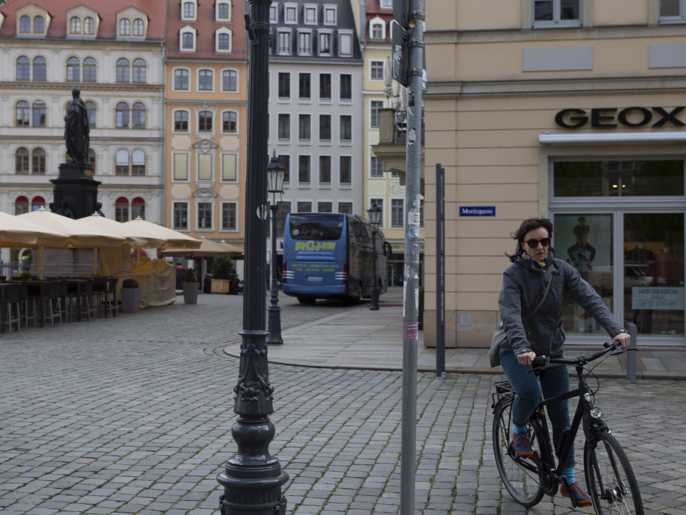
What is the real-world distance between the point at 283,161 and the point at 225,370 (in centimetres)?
4958

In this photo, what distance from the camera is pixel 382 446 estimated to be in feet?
22.4

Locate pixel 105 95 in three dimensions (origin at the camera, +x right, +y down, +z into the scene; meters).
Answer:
(-15.94, -10.86, 59.09)

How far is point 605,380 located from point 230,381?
4586 mm

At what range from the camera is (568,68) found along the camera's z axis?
14.2m

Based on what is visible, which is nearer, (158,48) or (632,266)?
(632,266)

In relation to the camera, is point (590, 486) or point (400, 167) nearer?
point (590, 486)

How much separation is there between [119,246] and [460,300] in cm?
1172

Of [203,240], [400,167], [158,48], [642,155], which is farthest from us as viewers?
[158,48]

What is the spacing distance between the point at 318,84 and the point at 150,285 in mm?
35978

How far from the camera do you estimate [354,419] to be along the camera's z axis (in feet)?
26.4

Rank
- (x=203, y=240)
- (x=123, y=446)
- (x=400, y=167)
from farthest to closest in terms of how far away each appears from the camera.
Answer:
1. (x=203, y=240)
2. (x=400, y=167)
3. (x=123, y=446)

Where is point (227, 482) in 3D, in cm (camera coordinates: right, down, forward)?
(-50, 98, 386)

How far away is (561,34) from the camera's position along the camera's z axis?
14.2 metres

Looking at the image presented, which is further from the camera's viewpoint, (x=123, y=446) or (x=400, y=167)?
(x=400, y=167)

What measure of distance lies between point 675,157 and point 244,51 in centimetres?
5176

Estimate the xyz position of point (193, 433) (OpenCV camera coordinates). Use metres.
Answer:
(-1.24, 1.46, 7.29)

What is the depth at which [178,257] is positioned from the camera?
49.9 meters

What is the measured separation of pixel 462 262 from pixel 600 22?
439 centimetres

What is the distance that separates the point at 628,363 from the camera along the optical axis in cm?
1079

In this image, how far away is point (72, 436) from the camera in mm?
7127

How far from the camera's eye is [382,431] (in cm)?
749

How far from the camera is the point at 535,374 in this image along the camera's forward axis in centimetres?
486
